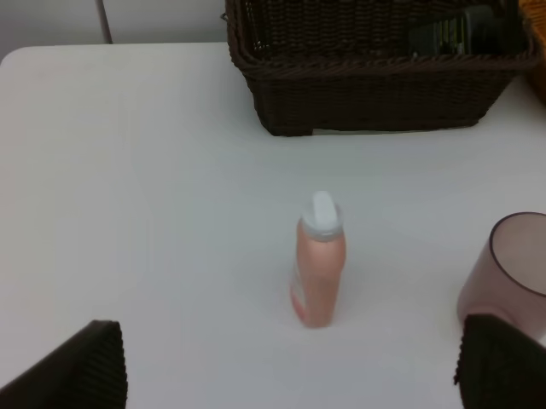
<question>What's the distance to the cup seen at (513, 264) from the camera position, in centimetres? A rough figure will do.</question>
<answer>38</answer>
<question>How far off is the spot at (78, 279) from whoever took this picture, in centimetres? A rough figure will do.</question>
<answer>42</answer>
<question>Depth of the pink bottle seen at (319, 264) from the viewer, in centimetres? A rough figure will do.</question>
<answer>34</answer>
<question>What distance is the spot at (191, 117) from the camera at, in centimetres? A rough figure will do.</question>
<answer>55</answer>
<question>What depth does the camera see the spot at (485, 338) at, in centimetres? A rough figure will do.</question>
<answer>11</answer>
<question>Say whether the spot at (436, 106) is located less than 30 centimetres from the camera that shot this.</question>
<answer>No</answer>
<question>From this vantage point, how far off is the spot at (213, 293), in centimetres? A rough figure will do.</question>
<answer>42</answer>
